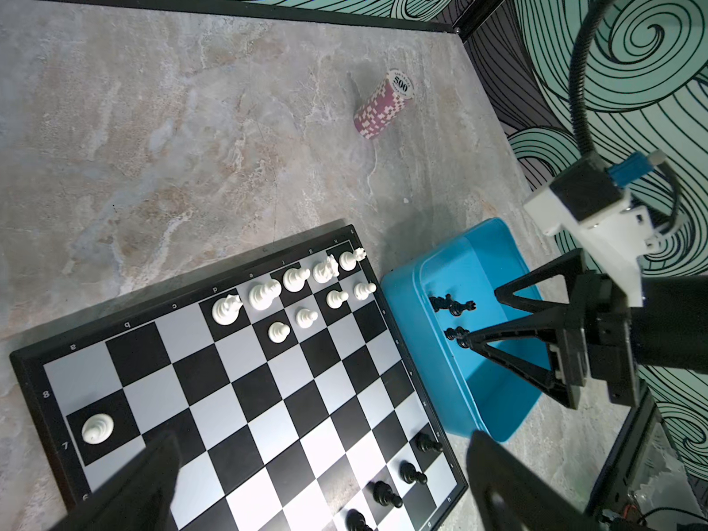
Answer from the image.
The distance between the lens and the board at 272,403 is 9.2 inches.
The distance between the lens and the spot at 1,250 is 7.0 inches.
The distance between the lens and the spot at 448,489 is 12.0 inches.
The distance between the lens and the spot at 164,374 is 7.8 inches.
